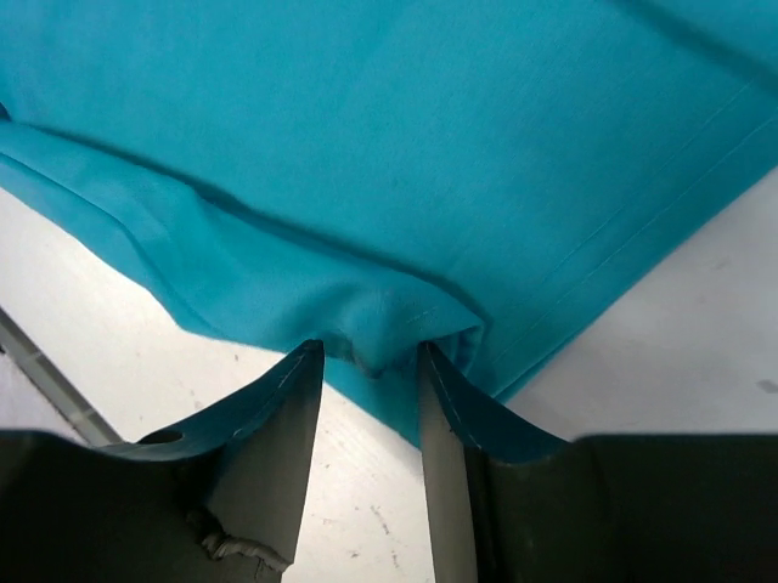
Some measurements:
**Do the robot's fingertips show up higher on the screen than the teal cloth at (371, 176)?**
No.

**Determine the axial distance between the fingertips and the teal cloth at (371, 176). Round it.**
Roughly 2 inches.

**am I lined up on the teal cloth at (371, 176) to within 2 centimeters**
no

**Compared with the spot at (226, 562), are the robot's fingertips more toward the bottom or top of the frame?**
Top.

